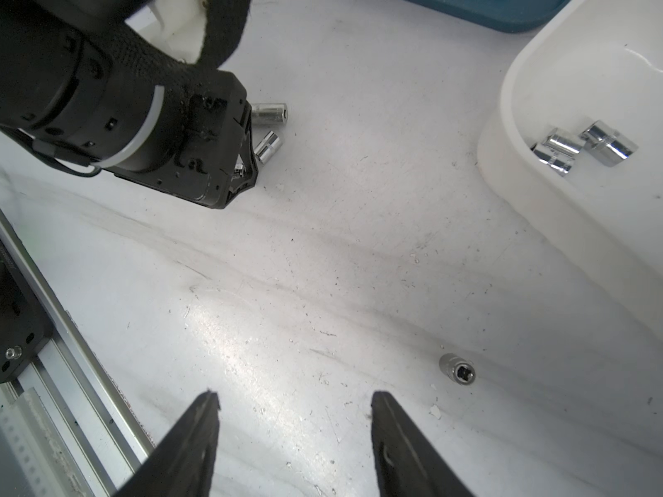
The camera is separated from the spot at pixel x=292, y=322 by 22.7 cm.
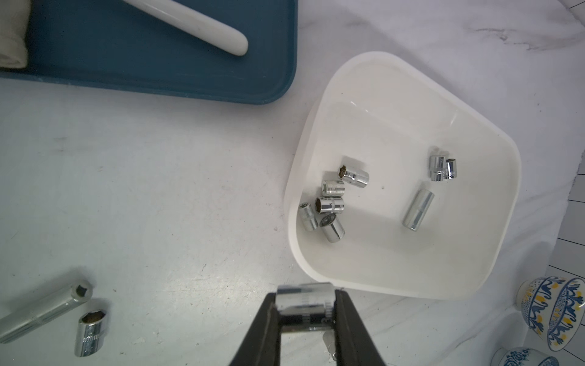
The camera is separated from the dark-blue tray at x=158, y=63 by 15.1 cm.
